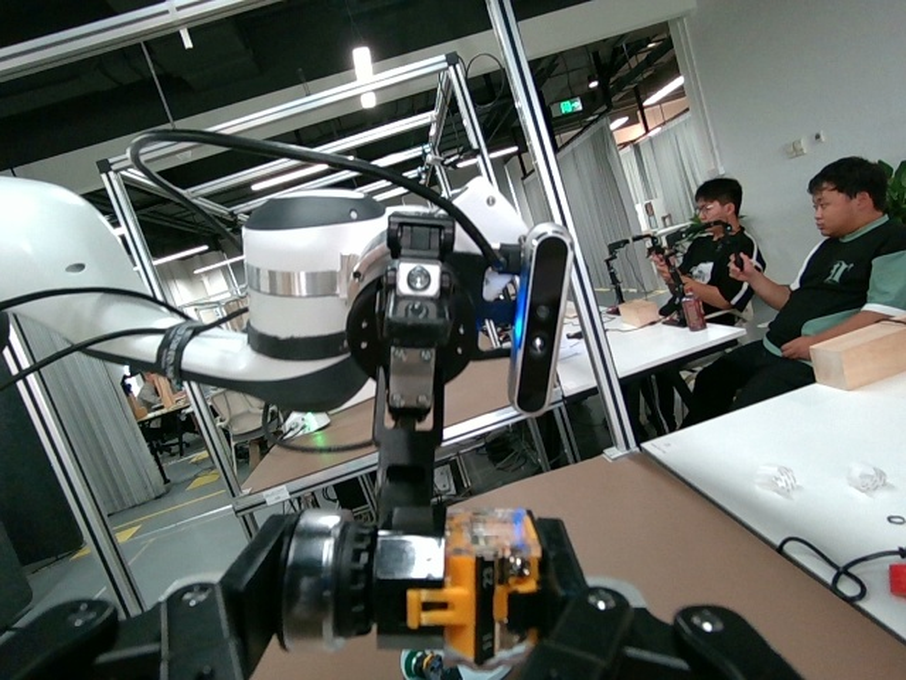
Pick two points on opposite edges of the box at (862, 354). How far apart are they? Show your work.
Actual size ≈ 11.4 cm
Endpoints: (855, 331), (871, 381)
Size in pixels = √((871 − 855)² + (381 − 331)²) = 52 px
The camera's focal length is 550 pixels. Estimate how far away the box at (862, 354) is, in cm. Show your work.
Depth = focal length × actual size ÷ size in pixels = 550 × 11.4 ÷ 52 = 120.6 cm
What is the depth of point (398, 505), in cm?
26.4
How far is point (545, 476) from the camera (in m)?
1.262
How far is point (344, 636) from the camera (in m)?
0.133
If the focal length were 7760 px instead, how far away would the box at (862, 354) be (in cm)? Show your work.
Depth = focal length × actual size ÷ size in pixels = 7760 × 11.4 ÷ 52 = 1701.2 cm
